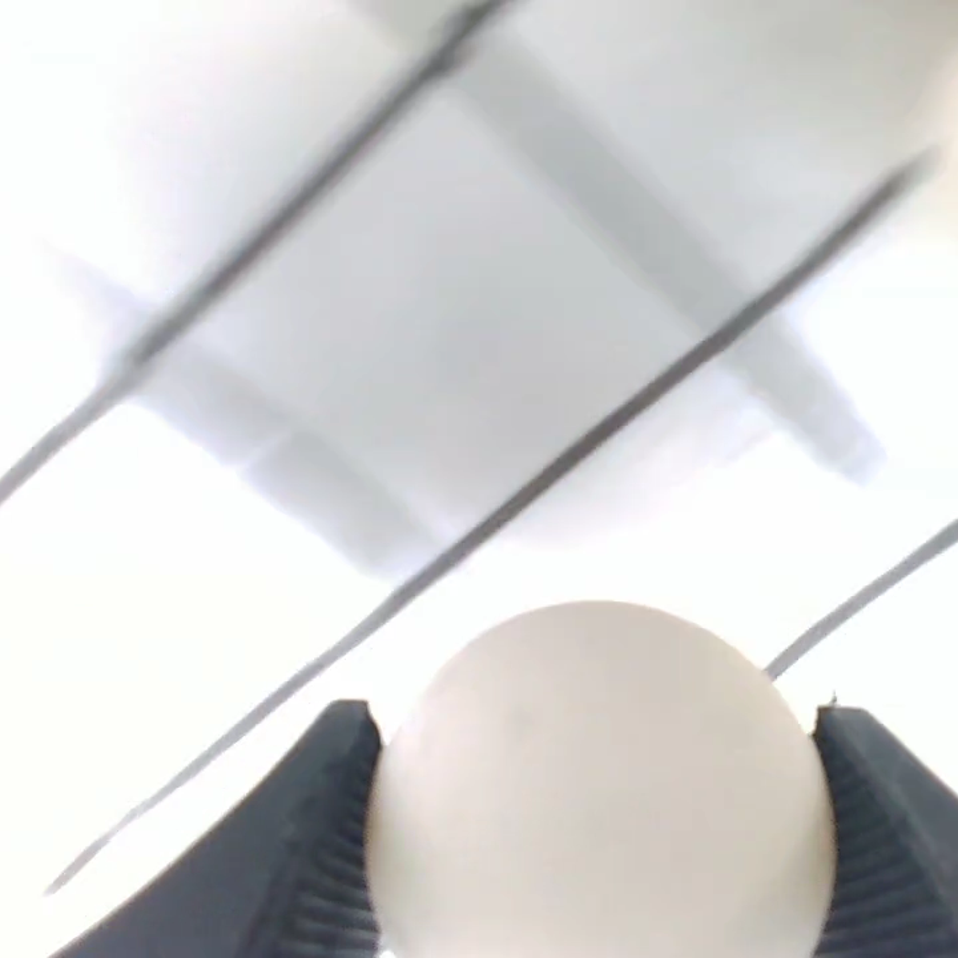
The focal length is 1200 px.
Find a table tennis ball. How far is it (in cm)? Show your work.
Location: (602, 826)
Opposite edges: (375, 780), (824, 780)
Size in pixels = 824 − 375 = 449 px
Physical size ≈ 3.7 cm
Distance from the camera = focal length × physical size ÷ size in pixels = 1200 × 3.7 ÷ 449 = 9.9 cm
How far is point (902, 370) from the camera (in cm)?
13.4
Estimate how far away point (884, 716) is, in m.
0.16
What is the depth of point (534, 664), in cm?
9.7
